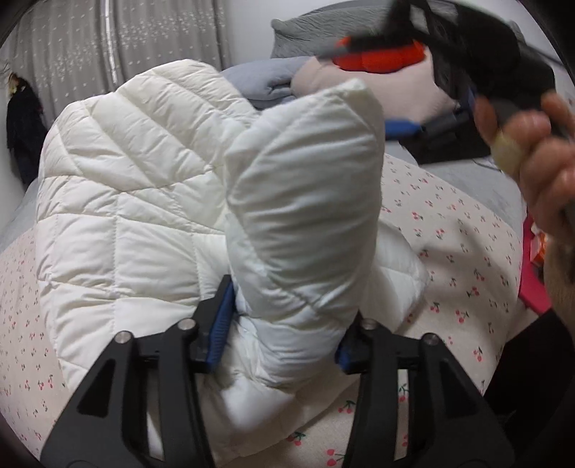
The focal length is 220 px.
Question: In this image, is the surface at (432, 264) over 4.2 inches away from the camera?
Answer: yes

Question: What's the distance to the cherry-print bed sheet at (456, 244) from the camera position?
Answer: roughly 7.7 inches

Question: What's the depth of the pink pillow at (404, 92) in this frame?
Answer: roughly 18.7 inches

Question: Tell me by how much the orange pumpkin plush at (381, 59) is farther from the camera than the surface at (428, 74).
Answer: roughly 2.6 inches

